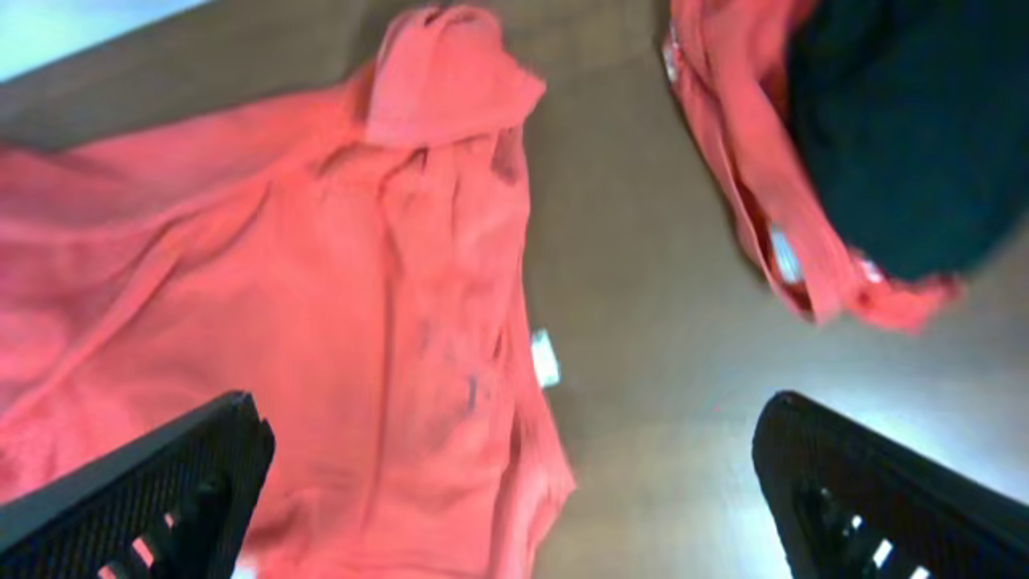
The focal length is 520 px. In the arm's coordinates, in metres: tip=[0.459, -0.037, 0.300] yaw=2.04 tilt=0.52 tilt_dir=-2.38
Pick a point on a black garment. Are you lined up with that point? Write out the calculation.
Black garment: pixel (906, 66)
Going straight down, the gripper lands at: (576, 361)
Error right in the picture ≈ 0.186 m
Error up in the picture ≈ 0.172 m
Picture right, in the arm's axes = (cos(yaw), sin(yaw)) = (cos(2.04), sin(2.04)) = (-0.452, 0.892)
Picture up, in the arm's axes = (-sin(yaw), cos(yaw)) = (-0.892, -0.452)
Move = error right * picture right + error up * picture up = 0.186 * (-0.452, 0.892) + 0.172 * (-0.892, -0.452) = (-0.237, 0.088) m
Target = tip + move = (0.459, -0.037) + (-0.237, 0.088) = (0.222, 0.051) m
Length of the move = sqrt((-0.237)^2 + 0.088^2) = 0.253 m
Lined up (within 0.02 m)? 0.253 >= 0.02, so no
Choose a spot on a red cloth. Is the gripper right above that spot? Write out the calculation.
Red cloth: pixel (262, 248)
Going straight down, the gripper lands at: (576, 361)
Error right in the picture ≈ -0.261 m
Error up in the picture ≈ 0.091 m
Picture right, in the arm's axes = (cos(yaw), sin(yaw)) = (cos(2.04), sin(2.04)) = (-0.452, 0.892)
Picture up, in the arm's axes = (-sin(yaw), cos(yaw)) = (-0.892, -0.452)
Move = error right * picture right + error up * picture up = -0.261 * (-0.452, 0.892) + 0.091 * (-0.892, -0.452) = (0.037, -0.274) m
Target = tip + move = (0.459, -0.037) + (0.037, -0.274) = (0.496, -0.311) m
Length of the move = sqrt(0.037^2 + (-0.274)^2) = 0.276 m
Lined up (within 0.02 m)? 0.276 >= 0.02, so no
